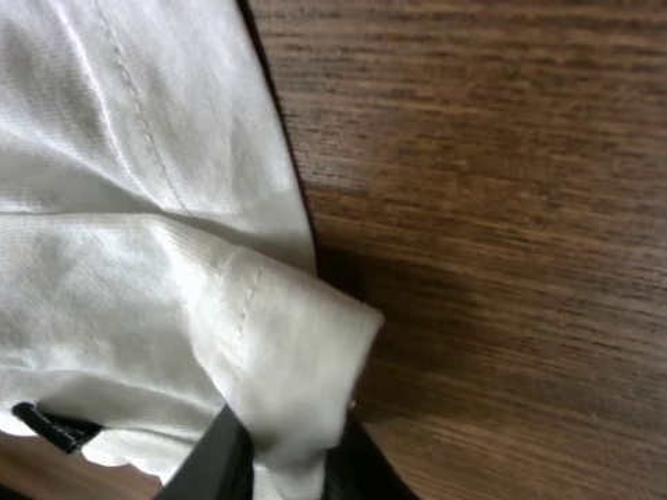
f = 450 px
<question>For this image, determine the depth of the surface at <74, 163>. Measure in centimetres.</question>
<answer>7.6 centimetres</answer>
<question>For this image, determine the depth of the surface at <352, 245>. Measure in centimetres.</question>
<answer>7.2 centimetres</answer>
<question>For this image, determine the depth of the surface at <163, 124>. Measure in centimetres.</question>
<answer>6.7 centimetres</answer>
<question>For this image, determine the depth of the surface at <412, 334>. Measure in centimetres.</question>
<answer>8.0 centimetres</answer>
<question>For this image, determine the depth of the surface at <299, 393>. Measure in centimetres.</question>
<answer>7.5 centimetres</answer>
